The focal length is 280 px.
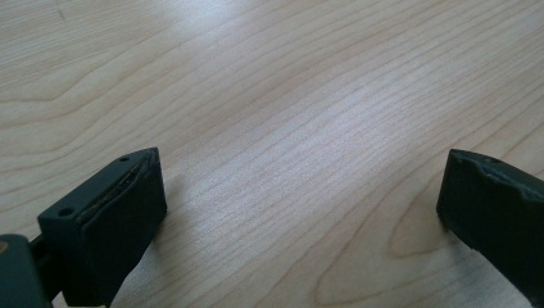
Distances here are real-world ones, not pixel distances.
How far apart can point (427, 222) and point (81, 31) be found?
0.168 metres

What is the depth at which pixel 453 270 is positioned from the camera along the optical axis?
0.086m

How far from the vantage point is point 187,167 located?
0.101 metres

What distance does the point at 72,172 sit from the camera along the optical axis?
3.97 inches

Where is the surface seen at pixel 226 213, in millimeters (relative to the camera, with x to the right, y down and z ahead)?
(-15, 20, 94)

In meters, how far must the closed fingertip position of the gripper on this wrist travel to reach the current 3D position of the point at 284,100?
0.029

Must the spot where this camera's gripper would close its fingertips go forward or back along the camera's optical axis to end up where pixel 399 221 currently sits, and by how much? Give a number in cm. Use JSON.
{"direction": "back", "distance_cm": 2.0}

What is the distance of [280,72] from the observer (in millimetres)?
119

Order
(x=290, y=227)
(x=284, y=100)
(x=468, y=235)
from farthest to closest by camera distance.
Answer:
1. (x=284, y=100)
2. (x=290, y=227)
3. (x=468, y=235)

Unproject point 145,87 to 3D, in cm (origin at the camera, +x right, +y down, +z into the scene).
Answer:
(-5.3, -2.8, 11.6)

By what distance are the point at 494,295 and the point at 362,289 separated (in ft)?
0.129

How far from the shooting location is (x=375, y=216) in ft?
0.306

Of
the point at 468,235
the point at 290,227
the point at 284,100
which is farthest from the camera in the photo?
the point at 284,100

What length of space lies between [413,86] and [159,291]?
121mm

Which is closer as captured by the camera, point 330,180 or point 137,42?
point 330,180

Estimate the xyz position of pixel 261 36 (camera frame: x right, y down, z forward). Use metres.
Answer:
(-0.004, -0.054, 0.128)

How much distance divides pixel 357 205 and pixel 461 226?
0.098 ft

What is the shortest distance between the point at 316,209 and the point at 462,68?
0.299ft

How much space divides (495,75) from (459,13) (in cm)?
3.8

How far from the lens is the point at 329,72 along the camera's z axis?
11.9cm

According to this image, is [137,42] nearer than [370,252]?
No

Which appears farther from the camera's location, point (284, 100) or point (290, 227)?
point (284, 100)

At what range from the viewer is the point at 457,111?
0.110m

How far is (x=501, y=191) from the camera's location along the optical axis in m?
0.063

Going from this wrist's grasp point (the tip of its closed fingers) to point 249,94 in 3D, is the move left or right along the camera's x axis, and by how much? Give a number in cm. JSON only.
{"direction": "left", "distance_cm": 1.9}

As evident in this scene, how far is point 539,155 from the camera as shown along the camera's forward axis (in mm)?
102

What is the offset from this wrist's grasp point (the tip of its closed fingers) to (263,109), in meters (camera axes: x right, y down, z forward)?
(-0.013, -0.024, -0.001)
